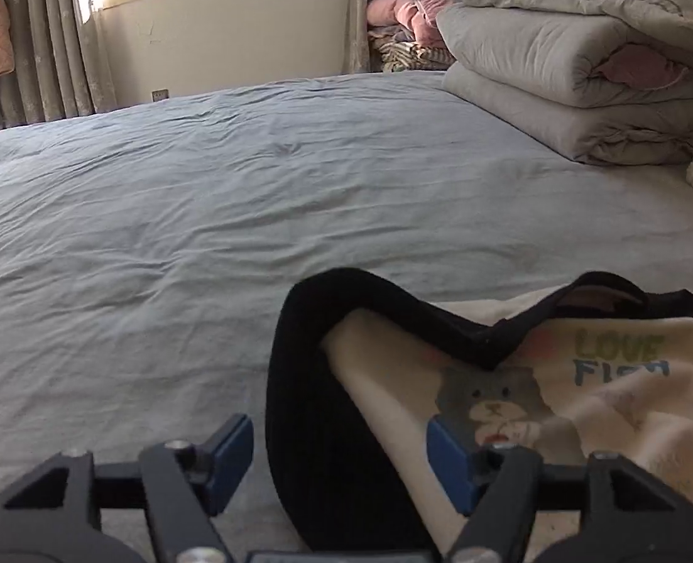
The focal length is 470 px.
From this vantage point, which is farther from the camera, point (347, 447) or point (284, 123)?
point (284, 123)

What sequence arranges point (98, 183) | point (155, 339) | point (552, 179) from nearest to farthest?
1. point (155, 339)
2. point (552, 179)
3. point (98, 183)

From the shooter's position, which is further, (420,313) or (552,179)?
(552,179)

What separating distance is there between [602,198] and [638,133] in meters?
0.24

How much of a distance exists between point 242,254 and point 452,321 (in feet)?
0.81

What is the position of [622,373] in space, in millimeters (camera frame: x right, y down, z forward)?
(204, 65, 299)

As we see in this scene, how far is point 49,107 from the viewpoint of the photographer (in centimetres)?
195.6

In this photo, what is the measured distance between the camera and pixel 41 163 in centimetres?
89.1

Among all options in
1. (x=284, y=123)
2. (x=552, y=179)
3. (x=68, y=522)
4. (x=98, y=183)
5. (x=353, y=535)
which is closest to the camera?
(x=68, y=522)

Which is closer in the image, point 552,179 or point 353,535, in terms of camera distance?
point 353,535

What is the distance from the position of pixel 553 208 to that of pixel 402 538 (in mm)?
462

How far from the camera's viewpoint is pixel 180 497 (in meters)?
0.07

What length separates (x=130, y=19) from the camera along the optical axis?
196.4cm

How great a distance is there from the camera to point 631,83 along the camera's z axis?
2.050 feet

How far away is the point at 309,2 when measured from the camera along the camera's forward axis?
211.1cm

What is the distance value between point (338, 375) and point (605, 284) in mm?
227

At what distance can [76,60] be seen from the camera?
1.88m

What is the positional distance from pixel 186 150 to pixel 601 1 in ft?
2.59

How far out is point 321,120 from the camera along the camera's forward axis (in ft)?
2.97

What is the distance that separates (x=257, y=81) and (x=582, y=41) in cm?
198.1

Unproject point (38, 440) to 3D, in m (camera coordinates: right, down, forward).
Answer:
(-0.223, 0.111, 0.272)

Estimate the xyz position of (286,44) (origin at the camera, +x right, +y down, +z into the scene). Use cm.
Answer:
(-30.2, -123.5, 220.7)

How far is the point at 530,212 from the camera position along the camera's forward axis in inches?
21.01
